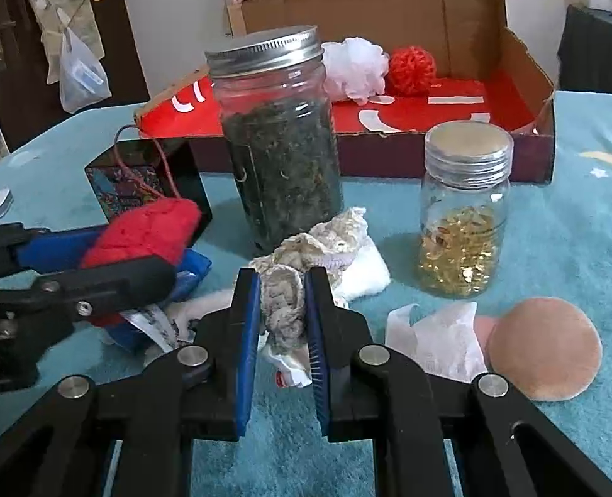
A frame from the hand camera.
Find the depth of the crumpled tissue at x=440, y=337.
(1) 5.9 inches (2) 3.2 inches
1
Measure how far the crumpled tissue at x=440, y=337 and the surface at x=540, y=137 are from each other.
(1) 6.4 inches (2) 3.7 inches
1
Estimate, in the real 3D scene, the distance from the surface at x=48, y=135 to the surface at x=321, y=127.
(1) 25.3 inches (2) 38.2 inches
1
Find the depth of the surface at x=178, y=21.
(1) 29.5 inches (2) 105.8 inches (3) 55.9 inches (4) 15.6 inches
3
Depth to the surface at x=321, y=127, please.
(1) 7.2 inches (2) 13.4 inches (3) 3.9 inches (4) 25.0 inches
1
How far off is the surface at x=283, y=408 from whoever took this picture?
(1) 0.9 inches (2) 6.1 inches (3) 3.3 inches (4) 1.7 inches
2
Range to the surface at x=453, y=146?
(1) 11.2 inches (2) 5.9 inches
2
